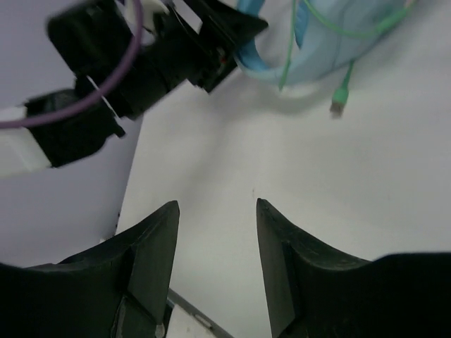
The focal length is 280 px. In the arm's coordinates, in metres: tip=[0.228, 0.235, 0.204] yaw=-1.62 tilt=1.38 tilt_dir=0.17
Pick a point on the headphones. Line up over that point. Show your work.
Headphones: pixel (334, 31)
Going straight down, the gripper lands at: (365, 241)
Offset right in the picture ≈ 0.041 m, after correcting for the viewing angle (in raw pixels, the point is left of the landing spot)
Offset up in the picture ≈ 0.176 m
Picture right, in the arm's axes = (cos(yaw), sin(yaw)) = (cos(-1.62), sin(-1.62)) = (-0.049, -0.999)
Picture up, in the arm's axes = (-sin(yaw), cos(yaw)) = (0.999, -0.049)
Move = offset right · picture right + offset up · picture up = 0.041 · (-0.049, -0.999) + 0.176 · (0.999, -0.049) = (0.174, -0.050) m
Goal = tip + move = (0.228, 0.235) + (0.174, -0.050) = (0.402, 0.185) m
Distance to move = √(0.174² + (-0.050)²) = 0.181 m
Lined up before moving (within 0.02 m)? 0.181 ≥ 0.02, so no
